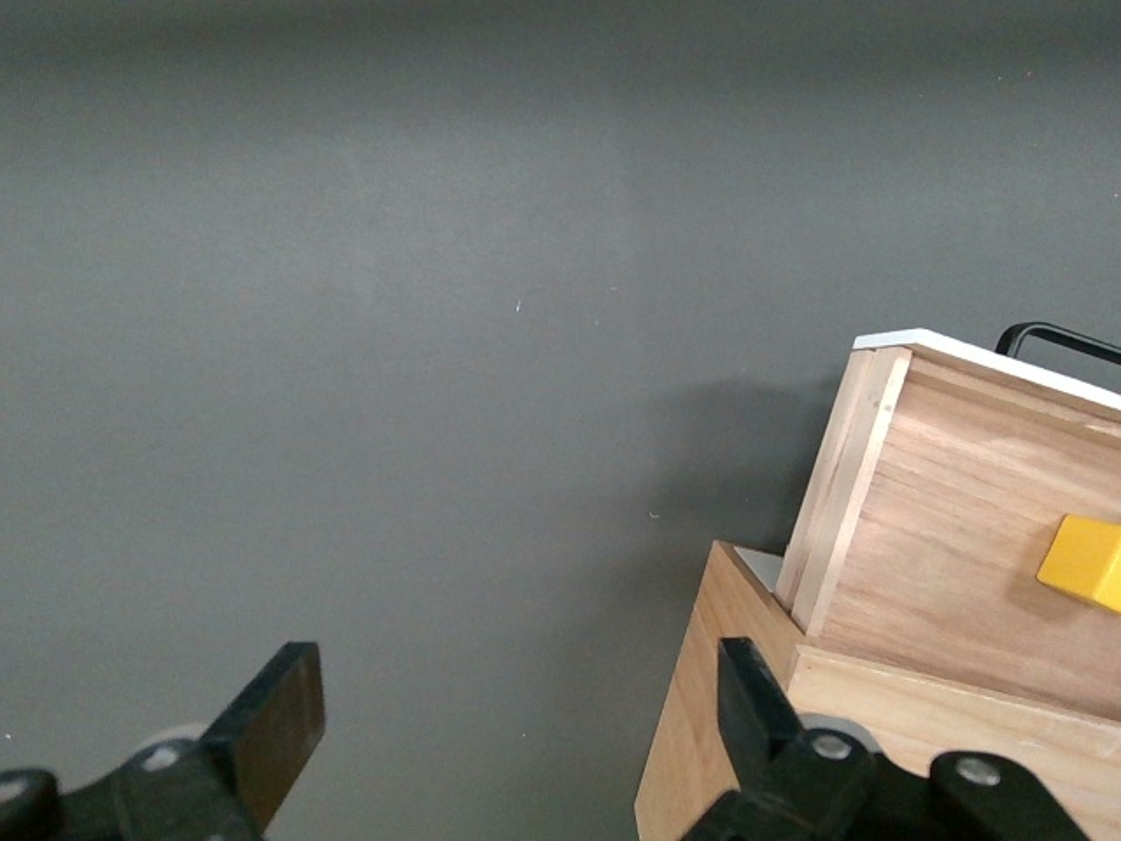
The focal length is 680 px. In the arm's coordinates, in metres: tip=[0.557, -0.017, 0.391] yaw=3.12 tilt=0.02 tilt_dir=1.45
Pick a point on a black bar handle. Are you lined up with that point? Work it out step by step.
Black bar handle: at (1044, 332)
Spot straight below the gripper: (555, 450)
Error right in the picture: about 0.305 m
Error up in the picture: about 0.086 m
Picture right, in the arm's axes = (cos(yaw), sin(yaw)) = (cos(3.12), sin(3.12)) = (-1.000, 0.022)
Picture up, in the arm's axes = (-sin(yaw), cos(yaw)) = (-0.022, -1.000)
Move = error right * picture right + error up * picture up = 0.305 * (-1.000, 0.022) + 0.086 * (-0.022, -1.000) = (-0.307, -0.079) m
Target = tip + move = (0.557, -0.017) + (-0.307, -0.079) = (0.250, -0.096) m
Distance to move = sqrt((-0.307)^2 + (-0.079)^2) = 0.317 m
Lined up (within 0.02 m)? 0.317 >= 0.02, so no
